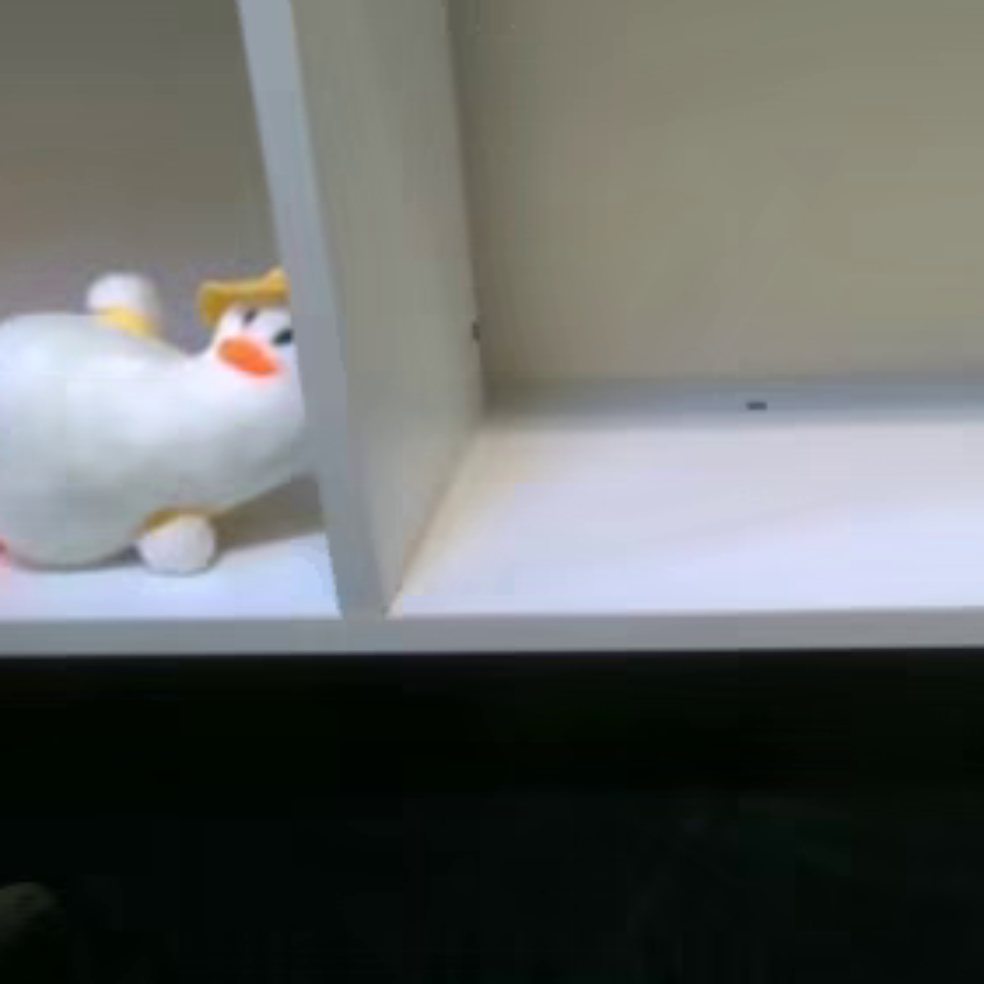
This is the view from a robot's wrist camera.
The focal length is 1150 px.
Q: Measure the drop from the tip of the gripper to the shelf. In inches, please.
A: About 3.4 in.
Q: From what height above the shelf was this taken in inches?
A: About 6.3 in.
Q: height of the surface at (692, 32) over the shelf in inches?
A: About 5.2 in.
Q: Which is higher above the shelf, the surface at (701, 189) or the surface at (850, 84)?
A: The surface at (850, 84).
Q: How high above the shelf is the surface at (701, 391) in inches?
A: About 0.0 in.
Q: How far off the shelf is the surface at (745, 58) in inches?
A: About 4.9 in.
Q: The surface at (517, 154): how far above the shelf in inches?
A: About 3.7 in.
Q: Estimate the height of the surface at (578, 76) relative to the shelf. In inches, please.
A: About 4.7 in.
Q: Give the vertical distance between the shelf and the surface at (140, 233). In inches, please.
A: About 2.8 in.
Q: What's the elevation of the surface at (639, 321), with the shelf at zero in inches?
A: About 1.1 in.
